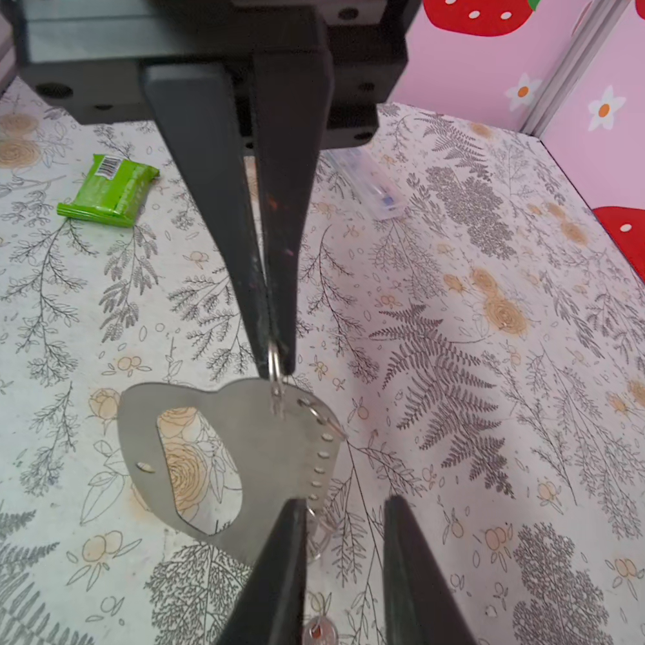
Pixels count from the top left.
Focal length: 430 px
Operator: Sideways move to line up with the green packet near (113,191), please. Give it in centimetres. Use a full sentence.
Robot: The TCP must translate sideways to align with the green packet near (113,191), by 18.0 cm left.
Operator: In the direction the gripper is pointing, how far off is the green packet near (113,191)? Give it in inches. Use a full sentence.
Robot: In the pointing direction, the distance still to close between the jaws and the green packet near (113,191) is 10.9 in.
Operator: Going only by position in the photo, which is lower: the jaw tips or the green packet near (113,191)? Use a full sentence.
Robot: In the photo, the jaw tips appear lower than the green packet near (113,191).
